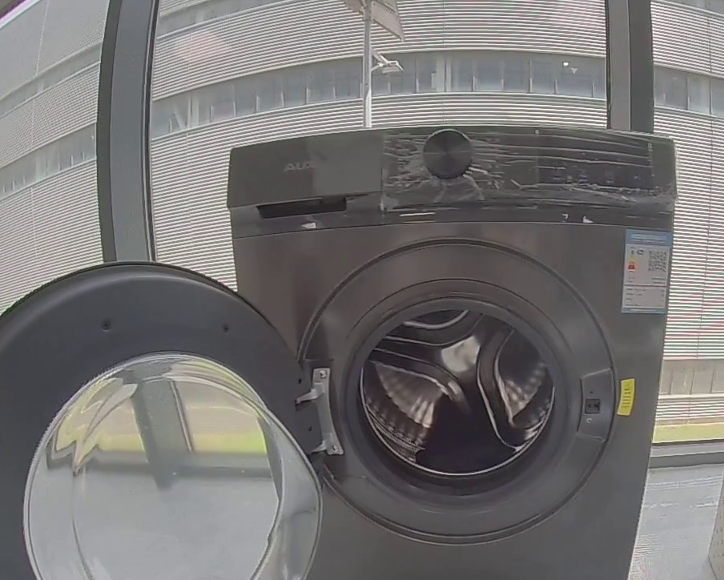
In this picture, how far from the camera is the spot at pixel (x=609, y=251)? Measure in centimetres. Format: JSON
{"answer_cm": 46.4}

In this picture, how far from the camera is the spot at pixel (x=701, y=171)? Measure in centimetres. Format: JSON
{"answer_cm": 94.0}

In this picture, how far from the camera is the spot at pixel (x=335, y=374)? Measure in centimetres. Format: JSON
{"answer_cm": 57.9}

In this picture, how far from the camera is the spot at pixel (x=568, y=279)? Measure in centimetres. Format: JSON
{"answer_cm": 48.2}

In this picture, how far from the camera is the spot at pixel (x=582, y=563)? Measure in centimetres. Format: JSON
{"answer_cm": 50.7}

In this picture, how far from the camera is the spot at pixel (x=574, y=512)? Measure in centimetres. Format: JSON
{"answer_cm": 50.4}

